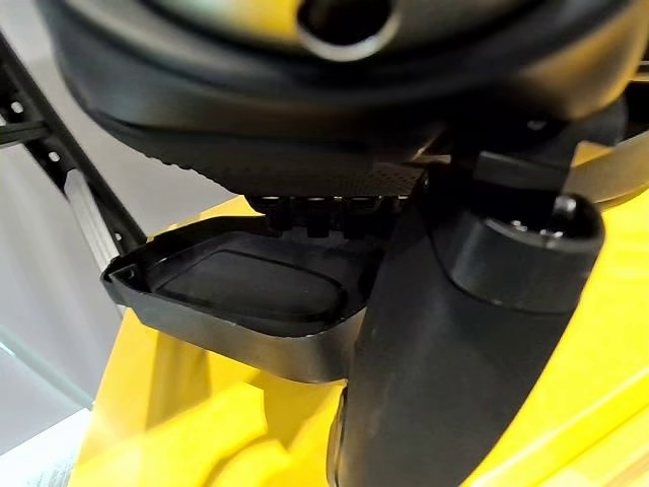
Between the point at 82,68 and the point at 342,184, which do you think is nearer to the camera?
the point at 82,68

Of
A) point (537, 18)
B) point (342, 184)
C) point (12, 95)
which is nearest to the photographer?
point (537, 18)

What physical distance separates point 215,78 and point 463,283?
54 mm

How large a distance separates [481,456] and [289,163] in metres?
0.076

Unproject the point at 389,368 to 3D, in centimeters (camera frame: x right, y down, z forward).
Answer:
(1.1, 2.4, 6.7)

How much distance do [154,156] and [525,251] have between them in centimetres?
7.5

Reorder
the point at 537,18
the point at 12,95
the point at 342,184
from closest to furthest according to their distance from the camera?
1. the point at 537,18
2. the point at 342,184
3. the point at 12,95

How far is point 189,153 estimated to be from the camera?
63 mm

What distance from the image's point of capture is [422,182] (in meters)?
0.061

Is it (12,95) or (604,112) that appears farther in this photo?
(12,95)

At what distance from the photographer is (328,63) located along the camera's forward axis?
48 mm

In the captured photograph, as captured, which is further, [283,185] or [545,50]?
[283,185]

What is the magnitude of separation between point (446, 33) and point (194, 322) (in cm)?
10.7

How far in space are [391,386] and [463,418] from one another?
1.6cm

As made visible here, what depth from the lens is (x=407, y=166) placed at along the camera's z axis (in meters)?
0.063

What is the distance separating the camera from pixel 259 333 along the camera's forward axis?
93 millimetres

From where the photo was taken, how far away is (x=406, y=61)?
0.153 feet

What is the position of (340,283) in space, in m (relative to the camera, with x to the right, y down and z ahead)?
(0.000, 0.009, 0.098)

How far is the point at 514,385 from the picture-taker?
61 mm

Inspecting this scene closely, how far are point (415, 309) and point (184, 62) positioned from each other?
5.8 centimetres

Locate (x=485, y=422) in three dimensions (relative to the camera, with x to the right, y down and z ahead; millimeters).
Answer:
(31, 35, 65)

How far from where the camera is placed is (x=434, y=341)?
2.35 inches

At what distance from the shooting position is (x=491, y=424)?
6.5cm
